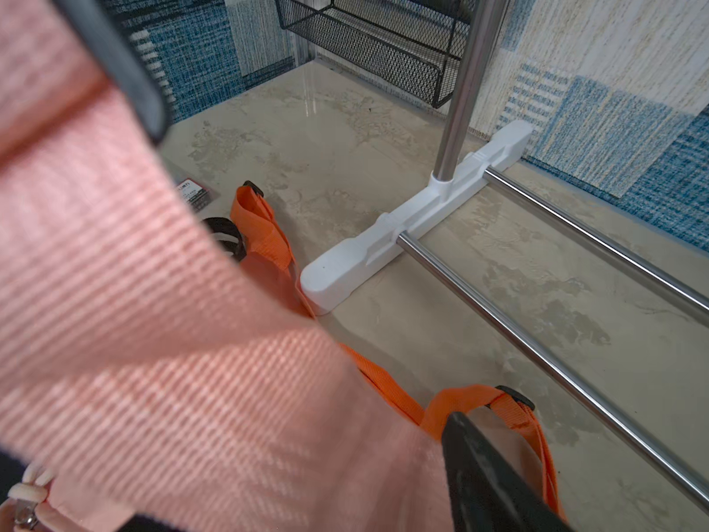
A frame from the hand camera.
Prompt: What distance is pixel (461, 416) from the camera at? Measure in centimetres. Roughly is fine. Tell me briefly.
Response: Along the camera's viewing axis, pixel (461, 416) is 9 centimetres out.

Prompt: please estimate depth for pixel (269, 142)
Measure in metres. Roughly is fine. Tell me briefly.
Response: The distance between the lens and pixel (269, 142) is 0.46 metres.

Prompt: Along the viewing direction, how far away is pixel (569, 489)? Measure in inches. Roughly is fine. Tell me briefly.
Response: From where the picture was taken, pixel (569, 489) is about 9 inches away.

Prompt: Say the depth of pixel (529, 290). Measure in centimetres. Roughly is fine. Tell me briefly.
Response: From the lens, pixel (529, 290) is about 34 centimetres away.

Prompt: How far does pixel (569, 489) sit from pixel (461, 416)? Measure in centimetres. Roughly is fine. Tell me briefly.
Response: Pixel (461, 416) and pixel (569, 489) sit about 23 centimetres from each other.

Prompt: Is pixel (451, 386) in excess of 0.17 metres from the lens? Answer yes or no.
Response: Yes.

